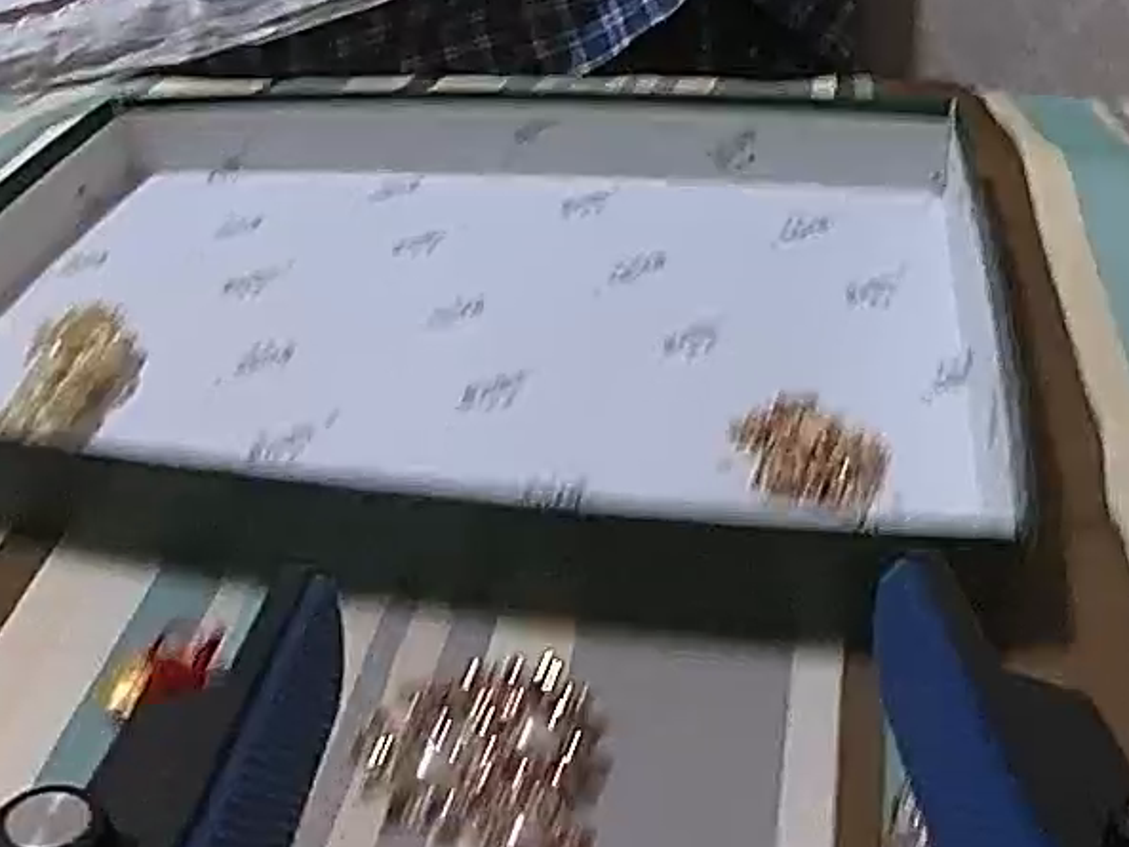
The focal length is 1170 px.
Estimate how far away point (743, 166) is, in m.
0.41
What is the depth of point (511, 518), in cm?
22.9
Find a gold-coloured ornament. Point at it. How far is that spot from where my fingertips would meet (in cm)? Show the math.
Where the fingertips would meet: at (610, 622), depth ~ 12.9 cm
Gold-coloured ornament: at (800, 446), depth ~ 28.2 cm
Ahead = object depth - fingertip depth = 28.2 - 12.9 = 15.3 cm
Right of the fingertips ~ 4.8 cm
Down from the fingertips ~ -0.1 cm
Straight-line distance = sqrt(ahead**2 + right**2 + down**2) = sqrt(15.3**2 + 4.8**2 + (-0.1)**2) = 16.0 cm
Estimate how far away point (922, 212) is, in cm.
38.7
